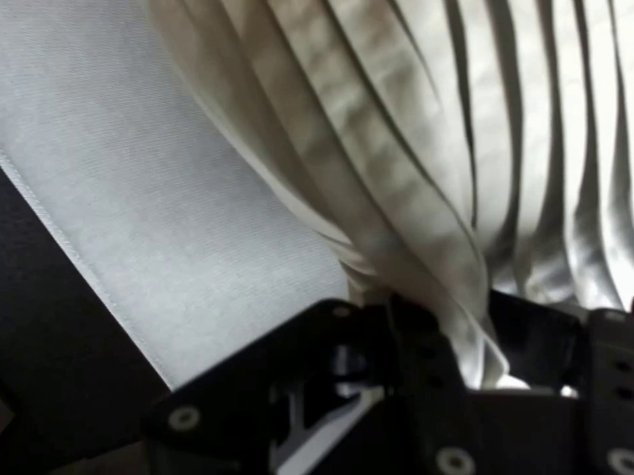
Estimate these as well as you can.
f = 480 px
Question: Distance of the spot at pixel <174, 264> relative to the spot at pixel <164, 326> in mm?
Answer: The 3D distance between the spot at pixel <164, 326> and the spot at pixel <174, 264> comes to 55 mm.

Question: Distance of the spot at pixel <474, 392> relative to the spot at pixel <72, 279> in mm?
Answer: The 3D distance between the spot at pixel <72, 279> and the spot at pixel <474, 392> comes to 973 mm.

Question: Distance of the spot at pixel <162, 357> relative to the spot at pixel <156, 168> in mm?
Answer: The 3D distance between the spot at pixel <156, 168> and the spot at pixel <162, 357> comes to 157 mm.

